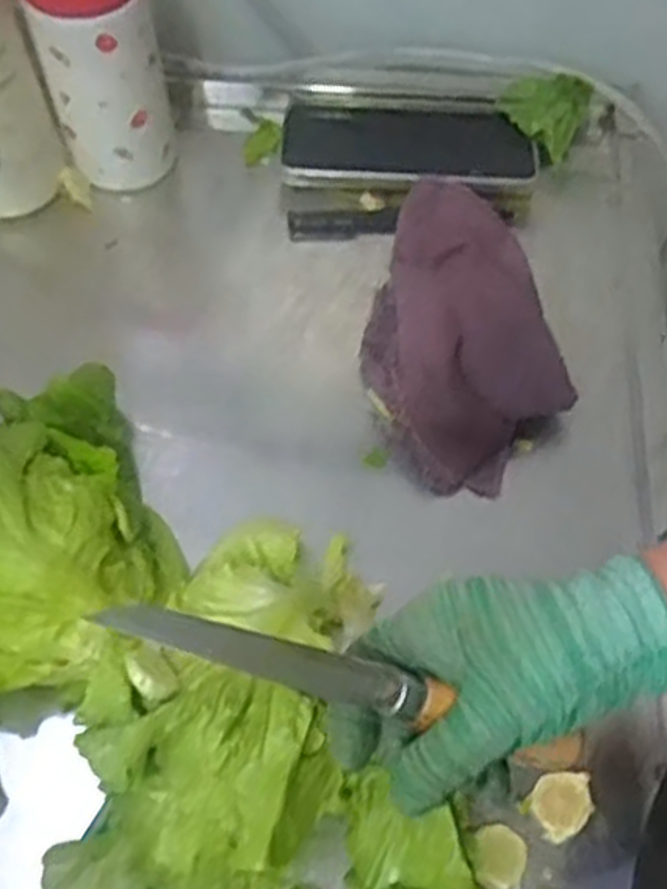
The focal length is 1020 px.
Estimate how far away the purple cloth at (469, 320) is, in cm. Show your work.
Opposite edges: (399, 213), (500, 488)
Physical span ~ 16.3 cm
Span in pixels = sqrt((500 - 399)**2 + (488 - 213)**2) = 293 px
Depth = focal length * physical span / span in pixels = 1020 * 16.3 / 293 = 56.7 cm
